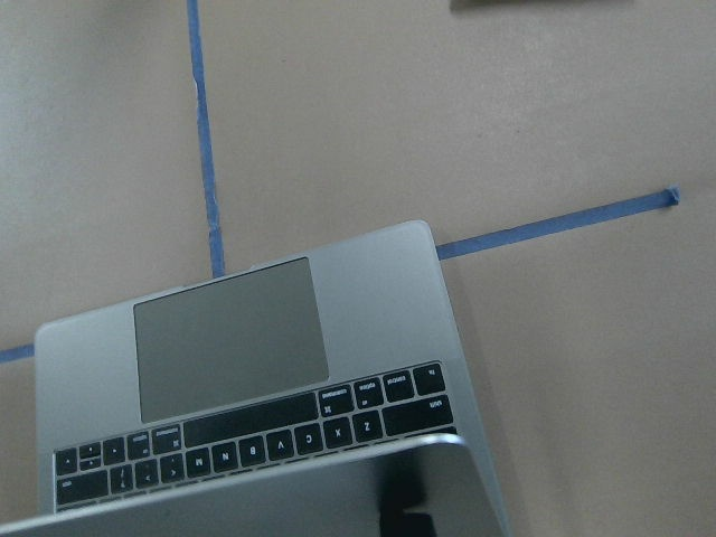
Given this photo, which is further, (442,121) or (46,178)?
(46,178)

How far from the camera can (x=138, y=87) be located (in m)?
0.445

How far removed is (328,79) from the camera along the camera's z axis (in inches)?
15.74

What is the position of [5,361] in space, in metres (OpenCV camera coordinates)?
(-0.276, 0.074, 0.401)

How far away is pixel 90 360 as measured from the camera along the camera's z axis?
373 millimetres

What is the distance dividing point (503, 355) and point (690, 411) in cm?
10.2

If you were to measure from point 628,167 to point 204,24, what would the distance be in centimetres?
35.8

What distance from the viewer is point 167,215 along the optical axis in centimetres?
40.2

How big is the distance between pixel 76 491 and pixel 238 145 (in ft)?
0.886

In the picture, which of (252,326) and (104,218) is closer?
(252,326)

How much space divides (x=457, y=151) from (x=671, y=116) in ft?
0.444

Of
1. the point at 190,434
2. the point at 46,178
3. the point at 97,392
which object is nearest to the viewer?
the point at 190,434

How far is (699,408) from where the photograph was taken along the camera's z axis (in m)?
0.281

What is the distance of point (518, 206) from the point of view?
1.103 feet

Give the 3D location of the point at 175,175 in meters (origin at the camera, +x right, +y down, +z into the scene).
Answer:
(-0.146, -0.073, 0.411)

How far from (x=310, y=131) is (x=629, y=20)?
0.234 m

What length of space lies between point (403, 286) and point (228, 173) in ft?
0.551

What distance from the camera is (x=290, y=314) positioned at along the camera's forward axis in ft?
1.132

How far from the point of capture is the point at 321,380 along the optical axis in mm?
328

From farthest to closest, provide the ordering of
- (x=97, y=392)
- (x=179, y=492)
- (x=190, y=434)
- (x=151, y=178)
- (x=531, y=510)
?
(x=151, y=178)
(x=97, y=392)
(x=190, y=434)
(x=531, y=510)
(x=179, y=492)

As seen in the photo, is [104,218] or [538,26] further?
[104,218]

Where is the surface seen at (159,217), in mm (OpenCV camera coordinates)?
(-156, -38, 403)

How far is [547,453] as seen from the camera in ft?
0.962
